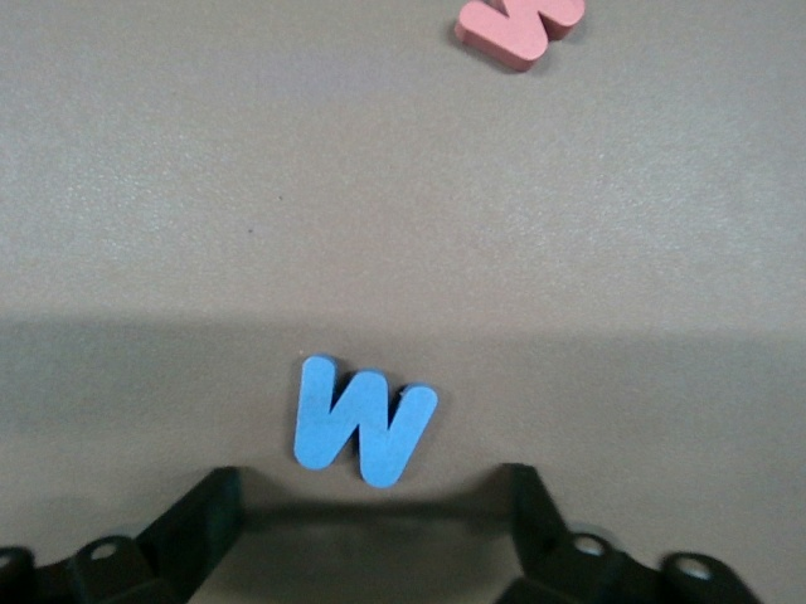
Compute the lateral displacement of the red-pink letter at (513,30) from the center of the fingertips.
The sideways correction needed to align the end effector with the red-pink letter at (513,30) is 3.9 cm right.

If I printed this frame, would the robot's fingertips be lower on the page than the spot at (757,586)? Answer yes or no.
No.

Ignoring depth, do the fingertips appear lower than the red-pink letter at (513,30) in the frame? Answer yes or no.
Yes.

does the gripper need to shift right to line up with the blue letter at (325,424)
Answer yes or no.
No

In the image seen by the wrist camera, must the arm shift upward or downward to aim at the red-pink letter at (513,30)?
In my own camera frame, to point at the red-pink letter at (513,30) I have to go up.

